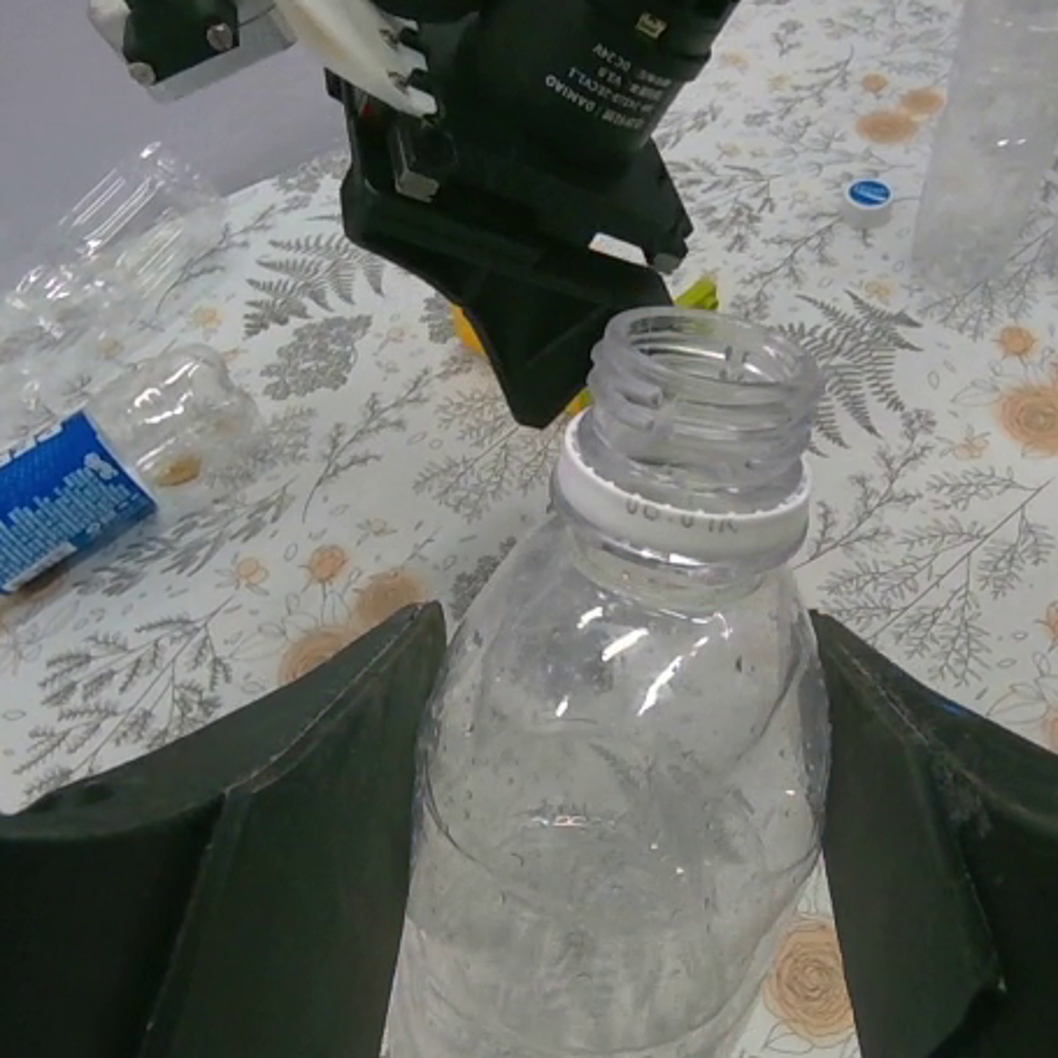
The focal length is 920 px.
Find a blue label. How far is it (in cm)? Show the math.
Pixel: (56, 496)
Edges: (8, 451), (64, 556)
Size in the image = sqrt((64 - 8)^2 + (556 - 451)^2) = 119 px
Real size ≈ 5.2 cm
Distance from the camera = focal length * real size / size in the image = 920 * 5.2 / 119 = 40.2 cm
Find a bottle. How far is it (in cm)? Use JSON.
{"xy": [626, 735], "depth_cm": 10.6}
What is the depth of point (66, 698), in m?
0.401
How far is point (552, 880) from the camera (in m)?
0.109
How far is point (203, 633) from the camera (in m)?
0.415
